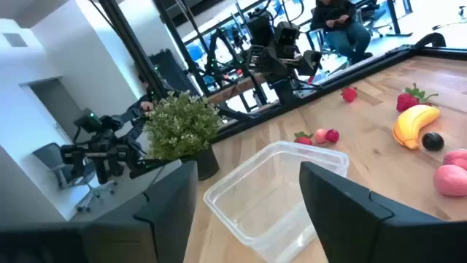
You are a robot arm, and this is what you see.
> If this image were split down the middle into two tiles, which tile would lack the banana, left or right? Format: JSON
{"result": "left"}
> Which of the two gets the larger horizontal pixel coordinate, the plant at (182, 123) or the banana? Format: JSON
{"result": "the banana"}
